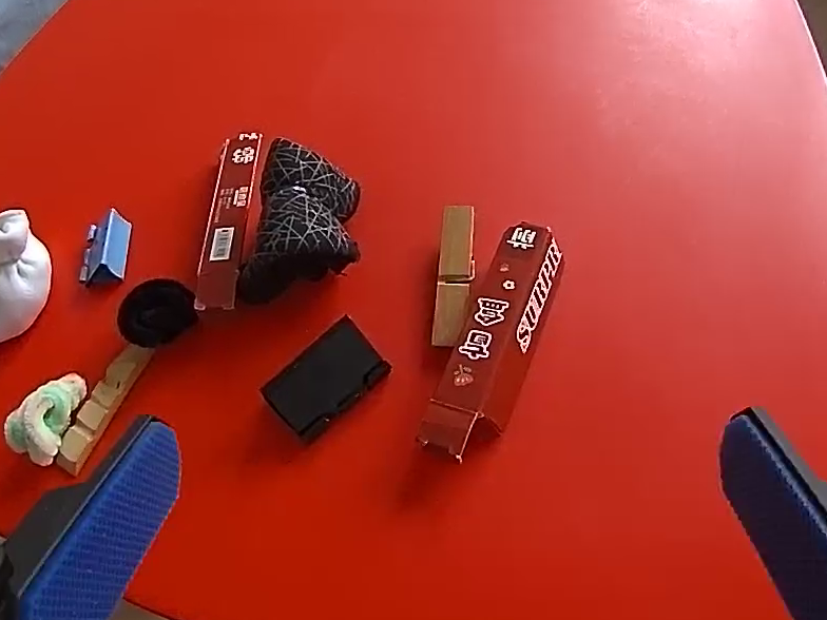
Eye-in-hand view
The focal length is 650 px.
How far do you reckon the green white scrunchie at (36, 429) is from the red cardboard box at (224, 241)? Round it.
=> 10cm
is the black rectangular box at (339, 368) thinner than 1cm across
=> No
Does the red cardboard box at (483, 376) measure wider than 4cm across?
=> No
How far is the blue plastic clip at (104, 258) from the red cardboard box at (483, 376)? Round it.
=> 17cm
